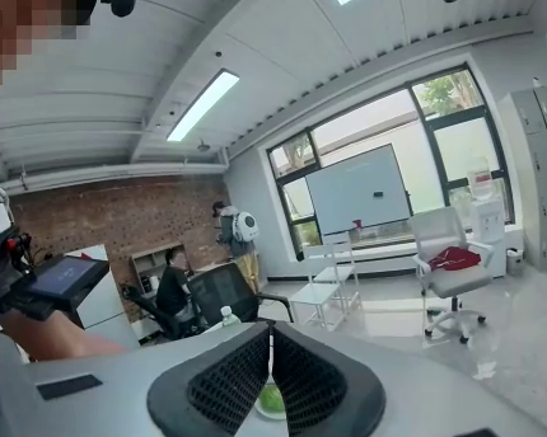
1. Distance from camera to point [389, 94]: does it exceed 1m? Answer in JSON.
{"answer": true}
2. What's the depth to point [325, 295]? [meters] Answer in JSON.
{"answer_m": 1.64}
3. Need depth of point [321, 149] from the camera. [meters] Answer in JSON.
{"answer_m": 3.06}
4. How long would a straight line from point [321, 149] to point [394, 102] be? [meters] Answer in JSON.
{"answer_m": 1.32}
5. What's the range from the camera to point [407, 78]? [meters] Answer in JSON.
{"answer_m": 1.97}
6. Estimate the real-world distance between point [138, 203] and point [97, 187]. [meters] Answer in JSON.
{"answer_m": 0.67}
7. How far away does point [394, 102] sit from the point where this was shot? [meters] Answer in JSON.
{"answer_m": 2.25}
